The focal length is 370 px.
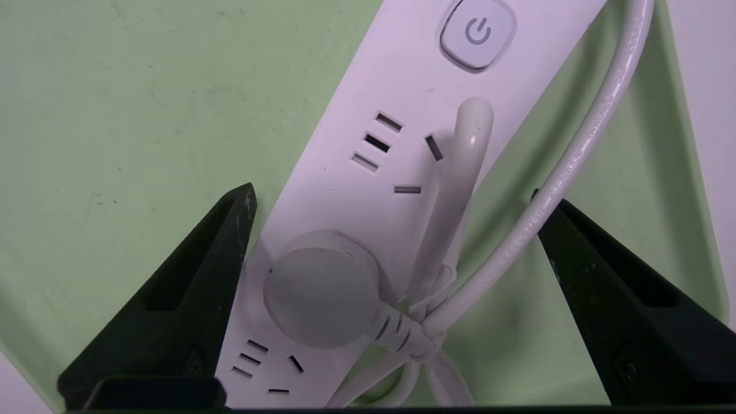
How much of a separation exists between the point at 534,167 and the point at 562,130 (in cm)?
1.5

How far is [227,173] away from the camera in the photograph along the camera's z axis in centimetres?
13.9

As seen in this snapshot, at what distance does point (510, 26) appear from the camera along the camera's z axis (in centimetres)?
9.1

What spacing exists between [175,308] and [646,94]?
0.151 metres

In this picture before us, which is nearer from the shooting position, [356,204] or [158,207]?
[356,204]

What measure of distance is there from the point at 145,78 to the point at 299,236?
0.083 metres

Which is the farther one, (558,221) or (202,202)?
(202,202)

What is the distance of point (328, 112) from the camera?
0.331 feet

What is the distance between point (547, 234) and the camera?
113mm

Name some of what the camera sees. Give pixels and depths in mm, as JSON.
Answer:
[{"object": "power strip", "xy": [368, 172], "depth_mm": 104}]

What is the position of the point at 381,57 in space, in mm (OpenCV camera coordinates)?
(4, -39, 96)

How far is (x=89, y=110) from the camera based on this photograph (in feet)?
0.445

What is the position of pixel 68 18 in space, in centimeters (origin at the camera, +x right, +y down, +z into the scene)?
(-10.3, -6.6, 12.7)

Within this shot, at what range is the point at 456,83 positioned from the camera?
0.096m

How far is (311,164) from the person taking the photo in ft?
0.344

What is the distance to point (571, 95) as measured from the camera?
12.4cm

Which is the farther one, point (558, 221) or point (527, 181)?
point (527, 181)

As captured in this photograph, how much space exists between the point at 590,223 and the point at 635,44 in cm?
5.0
